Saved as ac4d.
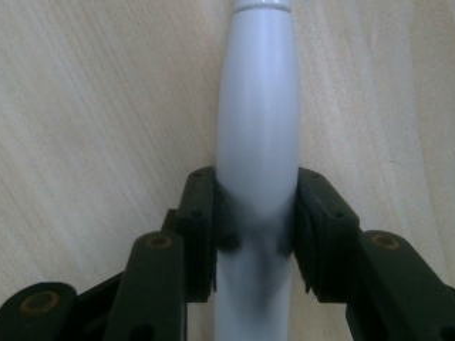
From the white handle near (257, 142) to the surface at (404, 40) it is 6 cm.
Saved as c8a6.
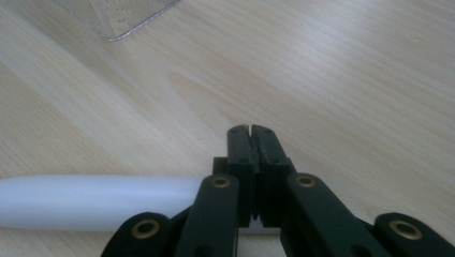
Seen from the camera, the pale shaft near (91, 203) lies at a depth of 10 cm.
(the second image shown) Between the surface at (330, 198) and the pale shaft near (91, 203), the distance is 10 cm.
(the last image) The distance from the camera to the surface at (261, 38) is 18 cm.
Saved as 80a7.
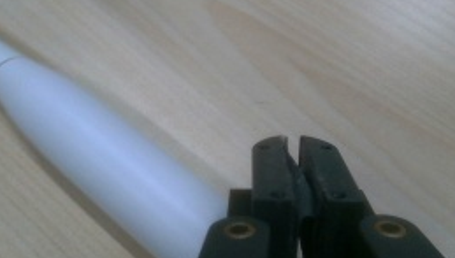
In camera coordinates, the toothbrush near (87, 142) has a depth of 13 cm.
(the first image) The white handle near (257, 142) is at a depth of 8 cm.
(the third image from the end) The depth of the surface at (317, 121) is 10 cm.
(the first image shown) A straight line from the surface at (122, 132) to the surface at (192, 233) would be 5 cm long.
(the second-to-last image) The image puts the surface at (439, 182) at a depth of 14 cm.
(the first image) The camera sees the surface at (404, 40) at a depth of 10 cm.
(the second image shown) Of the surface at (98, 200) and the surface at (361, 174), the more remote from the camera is the surface at (361, 174).
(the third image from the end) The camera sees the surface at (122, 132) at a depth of 11 cm.
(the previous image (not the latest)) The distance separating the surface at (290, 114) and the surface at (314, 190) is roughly 9 cm.
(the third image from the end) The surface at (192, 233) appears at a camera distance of 7 cm.
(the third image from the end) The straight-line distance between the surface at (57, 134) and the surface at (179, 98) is 4 cm.
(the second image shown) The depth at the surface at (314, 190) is 7 cm.
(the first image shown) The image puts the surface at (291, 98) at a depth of 8 cm.
